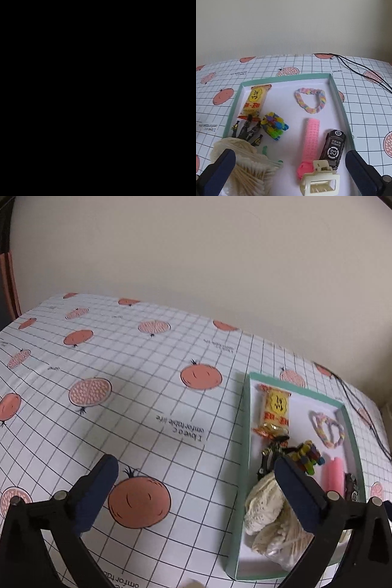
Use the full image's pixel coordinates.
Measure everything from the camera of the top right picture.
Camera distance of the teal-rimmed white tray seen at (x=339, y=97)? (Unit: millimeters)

~252 mm

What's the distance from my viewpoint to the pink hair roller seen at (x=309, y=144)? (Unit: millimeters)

~203 mm

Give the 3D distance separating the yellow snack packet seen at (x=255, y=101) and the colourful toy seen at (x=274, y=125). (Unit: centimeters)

~8.3 cm

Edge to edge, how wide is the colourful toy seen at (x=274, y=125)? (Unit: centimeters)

~4.4 cm

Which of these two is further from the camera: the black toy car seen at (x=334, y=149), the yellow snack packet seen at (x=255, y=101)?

The yellow snack packet

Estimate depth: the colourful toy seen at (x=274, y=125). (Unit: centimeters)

~22.4 cm

